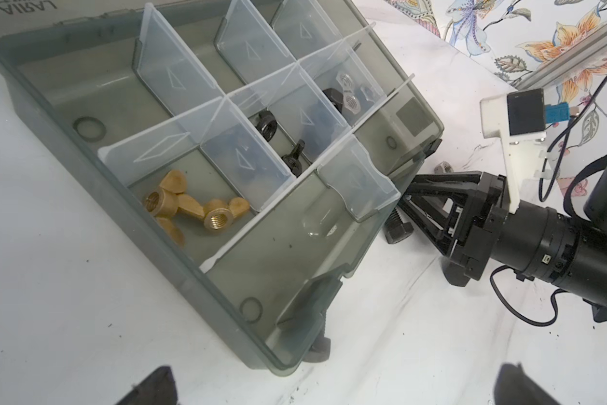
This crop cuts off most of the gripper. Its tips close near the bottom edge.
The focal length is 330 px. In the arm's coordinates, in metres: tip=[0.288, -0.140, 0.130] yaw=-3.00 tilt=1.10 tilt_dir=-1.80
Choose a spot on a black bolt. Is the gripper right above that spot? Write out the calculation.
Black bolt: at (398, 229)
Going straight down, the gripper lands at: (207, 393)
Gap right in the image ~ 0.147 m
Gap up in the image ~ 0.125 m
Image right, in the arm's axes = (cos(yaw), sin(yaw)) = (cos(-3.00), sin(-3.00)) = (-0.990, -0.141)
Image up, in the arm's axes = (-sin(yaw), cos(yaw)) = (0.141, -0.990)
Move = gap right * image right + gap up * image up = 0.147 * (-0.990, -0.141) + 0.125 * (0.141, -0.990) = (-0.128, -0.144) m
New position = tip + move = (0.288, -0.140) + (-0.128, -0.144) = (0.160, -0.284) m
Distance to move = sqrt((-0.128)**2 + (-0.144)**2) = 0.193 m
Lined up (within 0.02 m)? 0.193 >= 0.02, so no
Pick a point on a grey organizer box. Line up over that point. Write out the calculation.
Grey organizer box: at (173, 72)
Going straight down, the gripper lands at: (207, 393)
Gap right in the image ~ -0.063 m
Gap up in the image ~ 0.162 m
Image right, in the arm's axes = (cos(yaw), sin(yaw)) = (cos(-3.00), sin(-3.00)) = (-0.990, -0.141)
Image up, in the arm's axes = (-sin(yaw), cos(yaw)) = (0.141, -0.990)
Move = gap right * image right + gap up * image up = -0.063 * (-0.990, -0.141) + 0.162 * (0.141, -0.990) = (0.085, -0.151) m
New position = tip + move = (0.288, -0.140) + (0.085, -0.151) = (0.373, -0.291) m
Distance to move = sqrt(0.085**2 + (-0.151)**2) = 0.173 m
Lined up already (within 0.02 m)? 0.173 >= 0.02, so no
